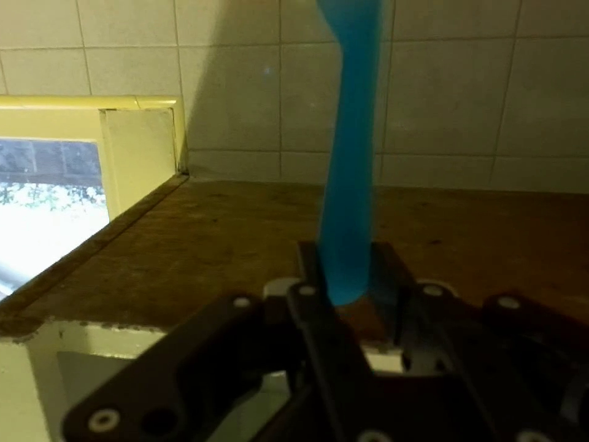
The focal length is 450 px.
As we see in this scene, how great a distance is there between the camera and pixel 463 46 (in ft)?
1.459

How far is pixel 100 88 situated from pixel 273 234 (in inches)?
11.58

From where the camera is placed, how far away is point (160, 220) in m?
0.395

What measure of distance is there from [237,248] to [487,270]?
0.575ft

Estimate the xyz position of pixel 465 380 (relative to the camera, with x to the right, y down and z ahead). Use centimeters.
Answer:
(3.2, 3.0, 8.8)

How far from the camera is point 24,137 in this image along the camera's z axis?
0.560 meters

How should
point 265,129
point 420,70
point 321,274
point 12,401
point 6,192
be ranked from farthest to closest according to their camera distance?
point 6,192
point 265,129
point 420,70
point 12,401
point 321,274

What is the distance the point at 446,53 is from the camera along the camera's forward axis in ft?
1.471

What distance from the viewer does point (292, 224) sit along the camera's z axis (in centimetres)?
39.0

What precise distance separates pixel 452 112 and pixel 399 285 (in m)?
0.376

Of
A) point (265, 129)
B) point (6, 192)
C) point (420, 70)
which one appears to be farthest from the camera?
point (6, 192)

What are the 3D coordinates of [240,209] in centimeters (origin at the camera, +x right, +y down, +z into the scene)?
(-5.2, -1.1, 42.6)

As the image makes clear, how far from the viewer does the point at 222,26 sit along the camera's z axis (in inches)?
18.17

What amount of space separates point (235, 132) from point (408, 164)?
191 mm

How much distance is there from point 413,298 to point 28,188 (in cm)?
63.2

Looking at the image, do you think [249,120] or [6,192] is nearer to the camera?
[249,120]

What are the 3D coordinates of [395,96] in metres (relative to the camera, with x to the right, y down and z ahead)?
(0.102, -0.126, 0.468)

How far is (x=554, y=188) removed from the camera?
1.582 feet

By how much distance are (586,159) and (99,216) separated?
0.577m

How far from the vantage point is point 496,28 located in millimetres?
437

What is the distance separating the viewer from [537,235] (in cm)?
37.6

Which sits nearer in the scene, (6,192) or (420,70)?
(420,70)
